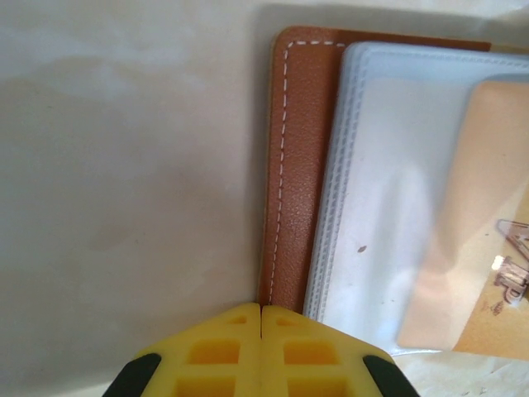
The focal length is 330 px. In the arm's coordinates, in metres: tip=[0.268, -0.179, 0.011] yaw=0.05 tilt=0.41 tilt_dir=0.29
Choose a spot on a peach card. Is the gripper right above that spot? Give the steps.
Peach card: pixel (488, 215)
Where the gripper would land: (260, 316)
Error right in the picture: about 0.068 m
Error up in the picture: about 0.027 m
Picture right, in the arm's axes = (cos(yaw), sin(yaw)) = (cos(0.05), sin(0.05)) = (0.999, 0.050)
Picture up, in the arm's axes = (-sin(yaw), cos(yaw)) = (-0.050, 0.999)
Move = error right * picture right + error up * picture up = 0.068 * (0.999, 0.050) + 0.027 * (-0.050, 0.999) = (0.067, 0.030) m
Goal = tip + move = (0.268, -0.179) + (0.067, 0.030) = (0.335, -0.149) m
Length of the move = sqrt(0.067^2 + 0.030^2) = 0.073 m
Lined up (within 0.02 m)? 0.073 >= 0.02, so no
